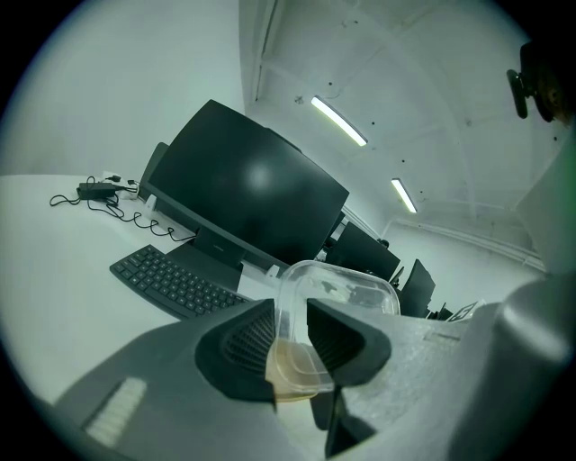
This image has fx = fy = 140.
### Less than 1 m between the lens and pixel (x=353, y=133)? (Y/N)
N

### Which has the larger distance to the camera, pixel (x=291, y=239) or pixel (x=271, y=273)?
pixel (x=271, y=273)

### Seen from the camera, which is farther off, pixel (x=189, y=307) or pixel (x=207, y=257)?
pixel (x=207, y=257)

